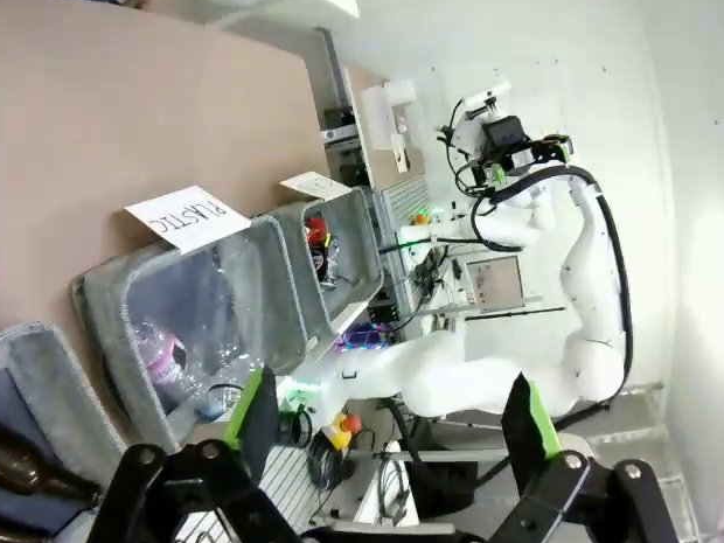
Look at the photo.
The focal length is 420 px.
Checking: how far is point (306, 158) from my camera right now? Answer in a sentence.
The camera sees point (306, 158) at a depth of 0.76 meters.
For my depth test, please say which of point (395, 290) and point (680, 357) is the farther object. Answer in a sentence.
Of point (395, 290) and point (680, 357), the one sitting further away is point (680, 357).
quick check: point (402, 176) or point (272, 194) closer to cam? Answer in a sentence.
Of point (402, 176) and point (272, 194), the camera is closer to point (272, 194).
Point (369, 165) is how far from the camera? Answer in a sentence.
Point (369, 165) has a depth from the camera of 1.62 meters.
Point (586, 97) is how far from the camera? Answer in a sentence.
The range from the camera to point (586, 97) is 2.51 meters.
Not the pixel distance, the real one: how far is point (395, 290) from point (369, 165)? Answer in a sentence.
Going straight from point (395, 290) to point (369, 165) covers 0.54 meters.
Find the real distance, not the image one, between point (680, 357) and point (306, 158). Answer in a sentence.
The segment joining point (680, 357) and point (306, 158) has a length of 3.13 meters.
